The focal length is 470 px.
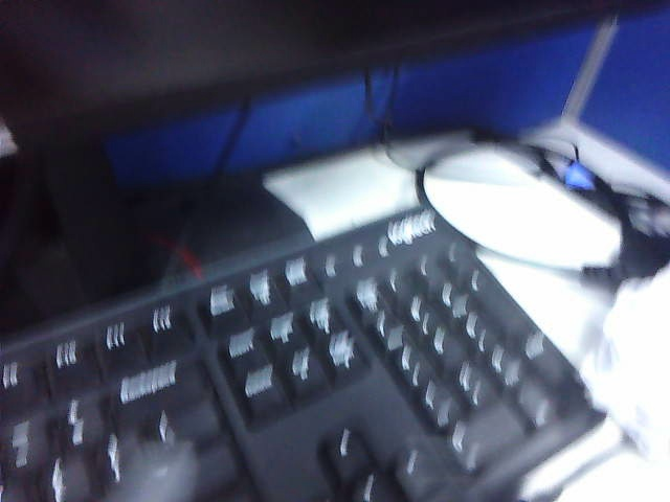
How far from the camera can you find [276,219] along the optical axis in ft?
0.947

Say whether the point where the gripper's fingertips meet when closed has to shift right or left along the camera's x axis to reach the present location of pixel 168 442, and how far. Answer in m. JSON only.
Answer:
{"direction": "left", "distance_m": 0.054}

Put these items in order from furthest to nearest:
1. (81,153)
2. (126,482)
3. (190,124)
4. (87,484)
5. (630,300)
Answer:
(190,124) > (630,300) > (81,153) > (87,484) > (126,482)

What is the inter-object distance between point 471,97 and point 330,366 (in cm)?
33.2

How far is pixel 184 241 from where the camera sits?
0.262m

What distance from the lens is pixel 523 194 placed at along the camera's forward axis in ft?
1.078

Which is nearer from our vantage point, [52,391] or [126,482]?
[126,482]

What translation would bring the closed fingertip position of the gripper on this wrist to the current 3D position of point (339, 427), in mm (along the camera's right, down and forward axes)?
(8, 30, 89)

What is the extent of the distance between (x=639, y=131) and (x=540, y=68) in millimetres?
125

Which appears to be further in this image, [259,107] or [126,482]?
[259,107]

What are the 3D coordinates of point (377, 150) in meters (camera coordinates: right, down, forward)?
(0.026, -0.079, 0.365)

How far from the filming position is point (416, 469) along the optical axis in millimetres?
177

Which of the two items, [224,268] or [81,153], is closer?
[81,153]

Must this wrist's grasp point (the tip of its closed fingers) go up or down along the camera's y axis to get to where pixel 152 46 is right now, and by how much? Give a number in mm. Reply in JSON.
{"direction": "up", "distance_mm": 93}

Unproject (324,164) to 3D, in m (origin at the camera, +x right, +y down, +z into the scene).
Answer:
(-0.015, -0.064, 0.349)

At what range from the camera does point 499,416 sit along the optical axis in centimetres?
19.3

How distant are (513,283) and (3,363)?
0.242m

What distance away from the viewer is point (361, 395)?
0.192 metres

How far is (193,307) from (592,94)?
0.502m

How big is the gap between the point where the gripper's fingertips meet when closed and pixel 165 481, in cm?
9.7

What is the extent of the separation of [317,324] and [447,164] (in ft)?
0.633

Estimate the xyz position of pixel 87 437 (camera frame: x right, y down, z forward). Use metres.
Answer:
(-0.092, 0.067, 0.171)

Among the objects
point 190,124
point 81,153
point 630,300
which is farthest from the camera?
point 190,124

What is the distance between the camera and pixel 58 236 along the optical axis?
7.73 inches

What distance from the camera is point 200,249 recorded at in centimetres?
25.9

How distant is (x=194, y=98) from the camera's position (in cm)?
14.4

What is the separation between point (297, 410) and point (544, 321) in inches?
5.57
